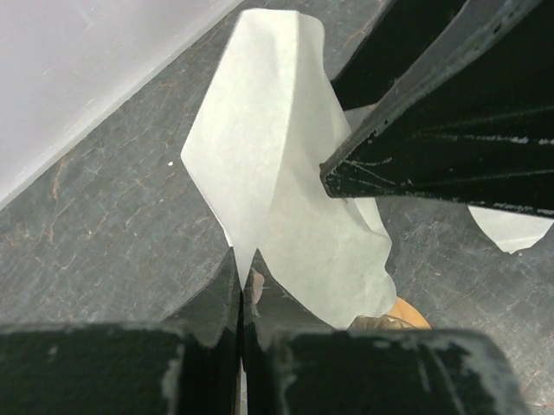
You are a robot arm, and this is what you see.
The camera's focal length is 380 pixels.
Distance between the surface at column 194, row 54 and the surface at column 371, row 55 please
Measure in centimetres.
Roughly 49.3cm in a straight line.
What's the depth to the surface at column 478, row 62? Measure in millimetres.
Roughly 81mm from the viewpoint.
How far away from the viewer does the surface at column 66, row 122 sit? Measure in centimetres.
Somewhere near 57.4cm.
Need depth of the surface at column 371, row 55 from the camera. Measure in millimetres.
141mm.
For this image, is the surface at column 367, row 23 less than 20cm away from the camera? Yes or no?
no
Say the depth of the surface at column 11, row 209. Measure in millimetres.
Its depth is about 580mm.
